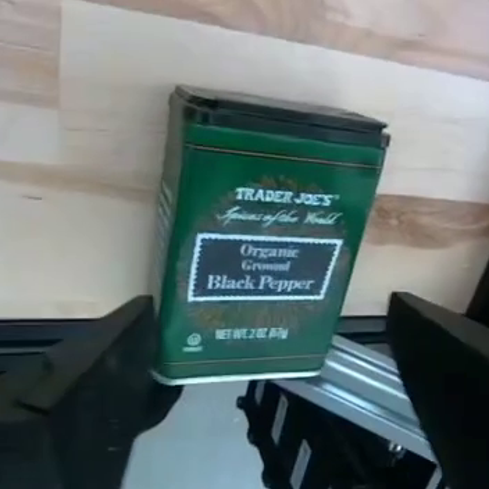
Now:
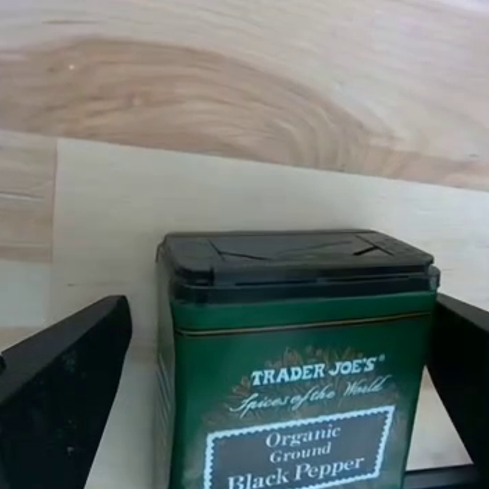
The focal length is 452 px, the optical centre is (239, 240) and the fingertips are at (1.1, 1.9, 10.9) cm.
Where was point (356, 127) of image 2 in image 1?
[317, 1]
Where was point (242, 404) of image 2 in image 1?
[226, 214]
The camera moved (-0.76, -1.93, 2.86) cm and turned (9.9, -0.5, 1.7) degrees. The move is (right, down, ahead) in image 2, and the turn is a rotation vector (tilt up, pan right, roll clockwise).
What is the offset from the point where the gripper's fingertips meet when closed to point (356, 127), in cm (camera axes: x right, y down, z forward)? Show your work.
In image 1: (317, 1)
Lens distortion: small
Corrected for the turn = (317, 1) rotated by (-9.9, 0.5, -1.7) degrees = (310, 91)
Shift in x = 310 - 356 = -46 px
Pixels from centre = 310 - 239 = 71 px
Depth = (focal length * move right - pixels from centre * move ahead) / shift = (452 * (-0.76) - 71 * 2.86) / (-46) = (-343.52 - 203.06) / (-46) = -546.58 / (-46) = 11.9 cm
Right of the camera = (x - centre x) * depth / focal length = (356 - 239) * 11.9 / 452 = 3.1 cm
Down from the camera = (y - centre y) * depth / focal length = (127 - 240) * 11.9 / 452 = -3.0 cm
Offset = (right, down, depth) - fingertips = (3.1, -3.0, 11.9) - (1.1, 1.9, 10.9) = (2.0, -4.9, 1.0) cm
Between the fingers? no
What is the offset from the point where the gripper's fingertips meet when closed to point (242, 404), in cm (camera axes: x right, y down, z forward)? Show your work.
In image 1: (226, 214)
Lens distortion: small
Corrected for the turn = (226, 214) rotated by (-9.9, 0.5, -1.7) degrees = (230, 293)
Shift in y = 293 - 404 = -111 px
Pixels from centre = 293 - 240 = 53 px
Depth = (focal length * move down - pixels from centre * move ahead) / shift = (452 * (-1.93) - 53 * 2.86) / (-111) = (-872.36 - 151.58) / (-111) = -1023.94 / (-111) = 9.2 cm
Right of the camera = (x - centre x) * depth / focal length = (242 - 239) * 9.2 / 452 = 0.1 cm
Down from the camera = (y - centre y) * depth / focal length = (404 - 240) * 9.2 / 452 = 3.3 cm
Offset = (right, down, depth) - fingertips = (0.1, 3.3, 9.2) - (1.1, 1.9, 10.9) = (-1.0, 1.4, -1.7) cm
Between the fingers? yes
